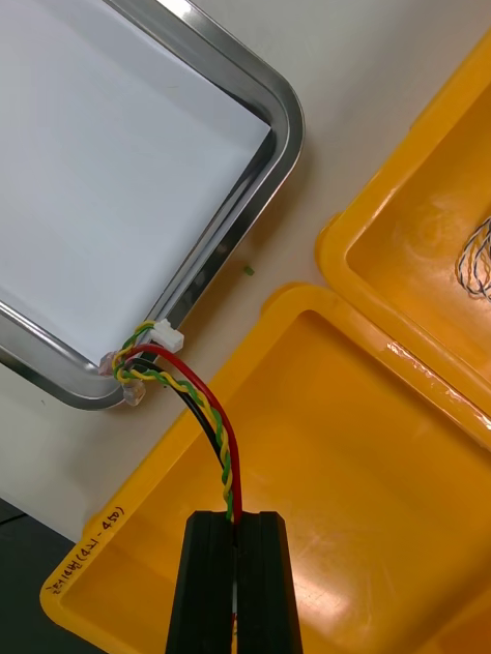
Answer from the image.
checking depth order, point (118, 88) or point (46, 420) nearer the camera?
a) point (118, 88)
b) point (46, 420)
a) point (118, 88)
Is point (252, 398) located more distant from the camera compared to point (352, 102)?
a) No
b) Yes
b) Yes
Length of the straight line joining point (252, 398) and point (15, 423)?
a) 9.5 centimeters
b) 19.6 centimeters
b) 19.6 centimeters
What is the distance between the camera and point (15, 423)?
a) 33.0 centimeters
b) 19.3 centimeters
a) 33.0 centimeters
Tell me the distance from the viewpoint to point (34, 335).
a) 30.1 centimeters
b) 17.2 centimeters
a) 30.1 centimeters
Work out how far point (46, 420) is from point (352, 102).
a) 66.6 centimeters
b) 33.0 centimeters
b) 33.0 centimeters
